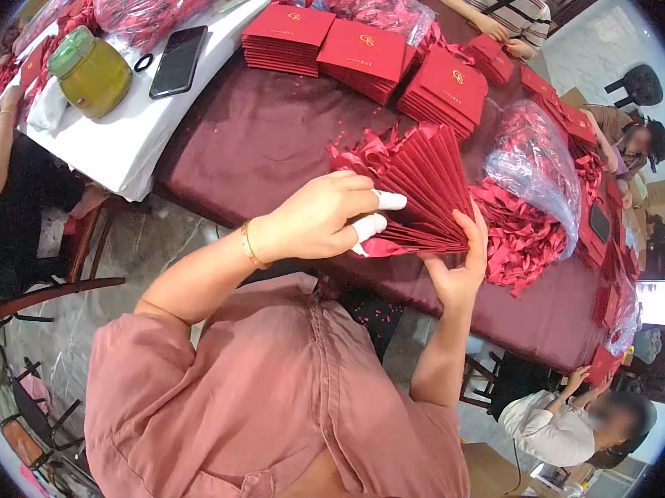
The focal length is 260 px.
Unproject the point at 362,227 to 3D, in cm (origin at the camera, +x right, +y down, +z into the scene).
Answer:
(2.9, -2.0, 24.5)

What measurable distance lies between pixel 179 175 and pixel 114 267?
1078mm

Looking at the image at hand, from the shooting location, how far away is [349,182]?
0.794ft

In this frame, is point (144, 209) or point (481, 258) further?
point (144, 209)

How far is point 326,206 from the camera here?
22.8 cm

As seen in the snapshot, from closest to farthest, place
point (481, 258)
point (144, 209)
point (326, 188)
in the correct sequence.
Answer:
1. point (326, 188)
2. point (481, 258)
3. point (144, 209)

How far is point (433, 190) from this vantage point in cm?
27.7

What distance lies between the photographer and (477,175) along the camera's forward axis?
458 mm

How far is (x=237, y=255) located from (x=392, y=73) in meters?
0.364

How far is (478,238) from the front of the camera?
268mm

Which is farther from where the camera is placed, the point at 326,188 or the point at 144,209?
the point at 144,209

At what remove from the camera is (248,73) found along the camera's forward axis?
1.217 ft

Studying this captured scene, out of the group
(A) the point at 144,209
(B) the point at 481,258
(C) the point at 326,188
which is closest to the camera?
(C) the point at 326,188

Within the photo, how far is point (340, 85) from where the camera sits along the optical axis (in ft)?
1.336

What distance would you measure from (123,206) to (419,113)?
4.187ft

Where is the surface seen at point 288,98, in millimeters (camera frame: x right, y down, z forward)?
(-75, -261, 381)

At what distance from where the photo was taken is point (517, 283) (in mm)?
449

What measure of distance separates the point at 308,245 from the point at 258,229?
0.052 metres

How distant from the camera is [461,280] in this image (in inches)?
11.18

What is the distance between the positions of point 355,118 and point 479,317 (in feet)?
1.510

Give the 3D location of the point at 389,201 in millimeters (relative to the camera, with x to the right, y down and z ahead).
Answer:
(57, -47, 249)

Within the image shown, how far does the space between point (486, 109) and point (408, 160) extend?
16.50 inches
